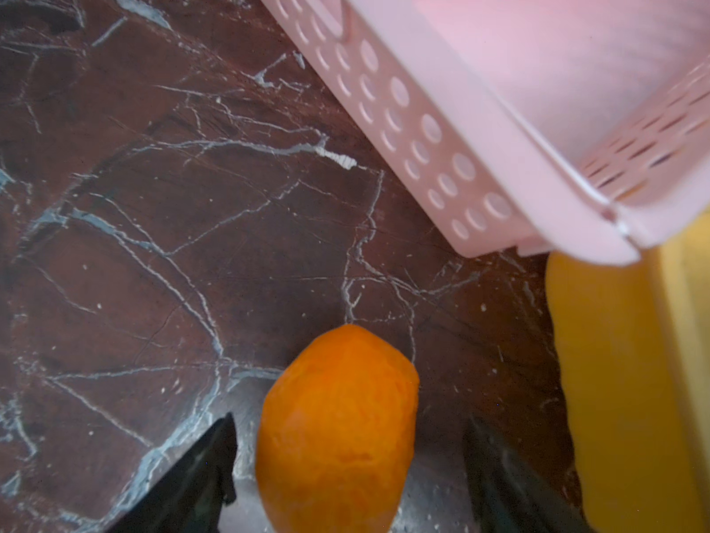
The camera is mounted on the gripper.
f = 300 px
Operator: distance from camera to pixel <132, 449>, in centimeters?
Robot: 12.3 centimeters.
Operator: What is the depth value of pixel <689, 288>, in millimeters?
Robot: 78 millimeters.
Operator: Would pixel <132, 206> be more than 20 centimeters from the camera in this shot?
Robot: No.
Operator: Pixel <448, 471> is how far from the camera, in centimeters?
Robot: 13.1 centimeters.
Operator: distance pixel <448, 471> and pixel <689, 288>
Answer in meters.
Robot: 0.104 meters.
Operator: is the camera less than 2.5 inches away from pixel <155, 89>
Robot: No.
